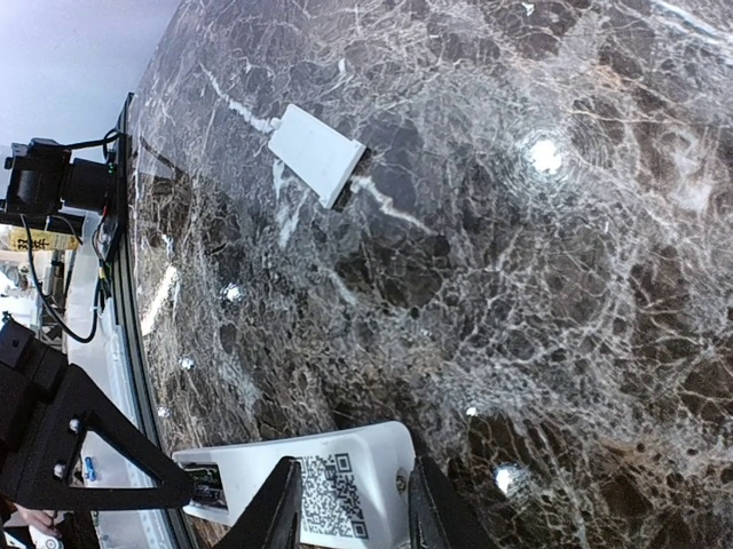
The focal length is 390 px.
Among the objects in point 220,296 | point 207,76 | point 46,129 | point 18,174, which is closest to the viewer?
point 220,296

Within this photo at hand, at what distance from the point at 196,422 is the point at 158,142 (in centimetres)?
25.9

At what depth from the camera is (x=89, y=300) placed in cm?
48.9

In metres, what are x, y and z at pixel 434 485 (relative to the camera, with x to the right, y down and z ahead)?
(0.017, 0.046, 0.077)

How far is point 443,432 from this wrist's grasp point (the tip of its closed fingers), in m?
0.027

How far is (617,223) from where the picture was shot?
2.99 inches

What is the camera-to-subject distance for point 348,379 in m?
0.128

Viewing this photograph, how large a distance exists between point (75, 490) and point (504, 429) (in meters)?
0.161

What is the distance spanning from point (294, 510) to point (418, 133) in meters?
0.115

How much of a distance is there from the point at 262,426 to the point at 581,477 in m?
0.128

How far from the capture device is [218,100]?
23.5 centimetres

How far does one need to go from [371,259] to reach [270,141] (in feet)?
0.290

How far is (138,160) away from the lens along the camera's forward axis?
0.376m

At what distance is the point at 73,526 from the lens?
0.704m

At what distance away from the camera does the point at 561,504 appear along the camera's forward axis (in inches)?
2.97

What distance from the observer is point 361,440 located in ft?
0.310

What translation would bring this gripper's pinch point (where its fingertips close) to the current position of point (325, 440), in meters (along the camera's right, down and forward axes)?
(-0.009, -0.006, 0.009)

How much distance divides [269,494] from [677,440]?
90 millimetres

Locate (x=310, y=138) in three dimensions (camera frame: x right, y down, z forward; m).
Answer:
(-0.019, -0.056, 0.154)

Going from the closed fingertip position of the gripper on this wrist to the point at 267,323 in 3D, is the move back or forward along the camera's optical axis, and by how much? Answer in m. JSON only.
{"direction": "forward", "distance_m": 0.070}

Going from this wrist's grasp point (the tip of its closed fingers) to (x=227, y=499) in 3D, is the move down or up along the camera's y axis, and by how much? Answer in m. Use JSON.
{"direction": "down", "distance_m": 0.041}

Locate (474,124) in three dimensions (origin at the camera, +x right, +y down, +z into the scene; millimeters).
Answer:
(35, -44, 105)

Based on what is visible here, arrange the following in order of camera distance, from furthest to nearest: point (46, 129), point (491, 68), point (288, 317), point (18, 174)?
point (46, 129) → point (18, 174) → point (288, 317) → point (491, 68)

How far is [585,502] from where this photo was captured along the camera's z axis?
7.2 centimetres

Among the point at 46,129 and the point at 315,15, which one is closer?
the point at 315,15

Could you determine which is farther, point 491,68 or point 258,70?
point 258,70

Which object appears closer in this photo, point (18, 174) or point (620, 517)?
point (620, 517)
